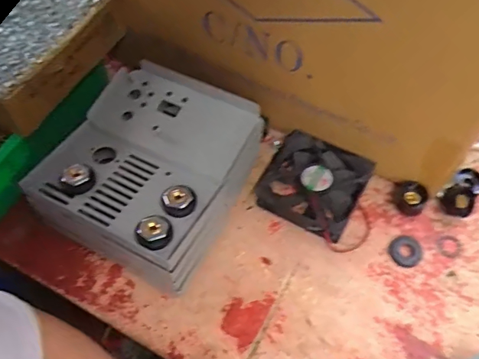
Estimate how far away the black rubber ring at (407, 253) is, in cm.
45.1
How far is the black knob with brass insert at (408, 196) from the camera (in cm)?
47.0
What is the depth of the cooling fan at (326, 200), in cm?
48.4
